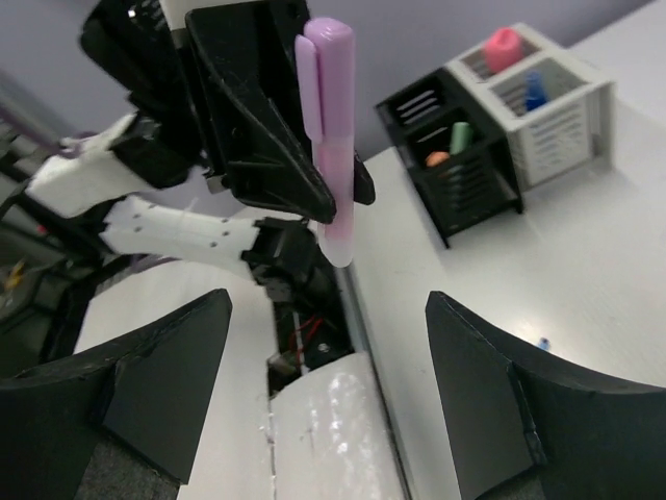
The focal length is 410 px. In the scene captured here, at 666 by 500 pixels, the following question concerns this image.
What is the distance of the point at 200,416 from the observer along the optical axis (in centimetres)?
12.2

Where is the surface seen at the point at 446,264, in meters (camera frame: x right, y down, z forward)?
(0.134, 0.022, 0.524)

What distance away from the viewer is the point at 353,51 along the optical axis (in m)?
0.151

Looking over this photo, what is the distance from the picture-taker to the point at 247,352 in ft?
1.977

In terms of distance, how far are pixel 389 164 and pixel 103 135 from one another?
442 mm

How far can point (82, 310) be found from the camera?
102.18 inches

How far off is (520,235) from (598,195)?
99 millimetres

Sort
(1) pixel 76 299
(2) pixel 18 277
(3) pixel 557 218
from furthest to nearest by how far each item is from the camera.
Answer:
(1) pixel 76 299
(2) pixel 18 277
(3) pixel 557 218

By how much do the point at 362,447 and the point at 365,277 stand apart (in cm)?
22.2

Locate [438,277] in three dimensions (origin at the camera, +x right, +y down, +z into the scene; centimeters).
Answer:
(12.2, 3.8, 51.7)

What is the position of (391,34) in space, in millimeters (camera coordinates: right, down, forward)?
(78, -334, 640)

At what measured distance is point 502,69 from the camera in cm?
49.5

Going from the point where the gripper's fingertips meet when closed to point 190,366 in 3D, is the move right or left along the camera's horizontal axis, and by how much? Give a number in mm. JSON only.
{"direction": "left", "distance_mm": 37}

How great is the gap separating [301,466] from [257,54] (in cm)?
42.6

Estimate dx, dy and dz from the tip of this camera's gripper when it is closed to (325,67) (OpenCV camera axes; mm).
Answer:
(0, -85, 0)

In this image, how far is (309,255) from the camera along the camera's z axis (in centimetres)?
49.3

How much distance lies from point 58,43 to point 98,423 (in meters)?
0.669

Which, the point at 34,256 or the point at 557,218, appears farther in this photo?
the point at 34,256

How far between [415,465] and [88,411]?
15.75 inches

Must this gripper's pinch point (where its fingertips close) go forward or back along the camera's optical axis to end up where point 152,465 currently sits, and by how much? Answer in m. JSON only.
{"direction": "back", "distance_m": 0.057}

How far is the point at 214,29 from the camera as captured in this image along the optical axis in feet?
0.651

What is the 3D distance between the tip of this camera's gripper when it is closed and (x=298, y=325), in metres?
0.432

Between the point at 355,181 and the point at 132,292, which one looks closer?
the point at 355,181

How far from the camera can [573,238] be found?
462 millimetres

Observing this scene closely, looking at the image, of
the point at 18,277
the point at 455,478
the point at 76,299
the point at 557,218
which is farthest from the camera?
the point at 76,299

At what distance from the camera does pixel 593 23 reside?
2.247 ft

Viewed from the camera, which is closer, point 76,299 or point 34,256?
point 34,256
